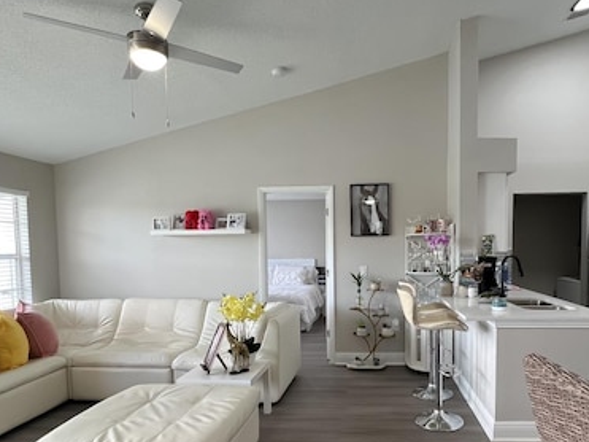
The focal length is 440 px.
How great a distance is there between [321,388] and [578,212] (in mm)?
5221

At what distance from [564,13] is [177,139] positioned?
4419 mm

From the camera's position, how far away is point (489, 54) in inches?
210

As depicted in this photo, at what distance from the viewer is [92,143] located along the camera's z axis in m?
5.32

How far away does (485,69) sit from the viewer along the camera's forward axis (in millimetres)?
5527

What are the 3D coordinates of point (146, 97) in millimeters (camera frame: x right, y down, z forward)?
(-1330, -1113, 4476)

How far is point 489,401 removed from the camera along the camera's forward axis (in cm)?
283

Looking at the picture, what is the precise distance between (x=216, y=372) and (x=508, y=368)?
2.11 metres

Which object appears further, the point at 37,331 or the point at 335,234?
the point at 335,234

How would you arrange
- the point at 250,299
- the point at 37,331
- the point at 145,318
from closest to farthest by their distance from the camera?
the point at 250,299 → the point at 37,331 → the point at 145,318

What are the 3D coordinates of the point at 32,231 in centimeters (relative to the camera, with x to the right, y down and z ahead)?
(-285, 16, 532)

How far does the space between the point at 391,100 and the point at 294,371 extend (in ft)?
10.2

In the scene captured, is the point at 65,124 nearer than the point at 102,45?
No

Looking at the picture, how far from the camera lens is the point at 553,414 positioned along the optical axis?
0.97 m

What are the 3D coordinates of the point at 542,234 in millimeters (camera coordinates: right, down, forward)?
(4009, 216, 6556)

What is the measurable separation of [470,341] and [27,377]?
11.6ft

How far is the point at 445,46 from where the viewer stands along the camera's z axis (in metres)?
4.71

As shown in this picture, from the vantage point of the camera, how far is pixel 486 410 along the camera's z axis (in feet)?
9.45

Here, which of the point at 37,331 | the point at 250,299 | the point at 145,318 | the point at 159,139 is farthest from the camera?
the point at 159,139

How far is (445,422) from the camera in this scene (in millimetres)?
2957

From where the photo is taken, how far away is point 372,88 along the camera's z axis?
4999mm

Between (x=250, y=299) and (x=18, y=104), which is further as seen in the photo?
(x=18, y=104)

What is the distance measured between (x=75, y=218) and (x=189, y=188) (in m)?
1.45
